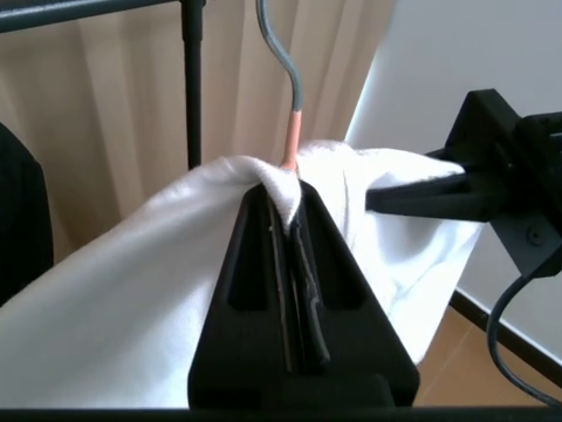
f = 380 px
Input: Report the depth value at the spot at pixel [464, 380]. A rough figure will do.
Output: 1.34 meters
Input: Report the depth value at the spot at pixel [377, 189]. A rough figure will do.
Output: 0.19 meters
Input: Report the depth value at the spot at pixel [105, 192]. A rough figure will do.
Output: 0.83 meters
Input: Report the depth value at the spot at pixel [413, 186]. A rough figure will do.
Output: 0.19 meters
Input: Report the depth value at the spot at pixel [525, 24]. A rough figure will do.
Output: 1.02 meters
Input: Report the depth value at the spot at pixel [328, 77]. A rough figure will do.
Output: 1.12 meters
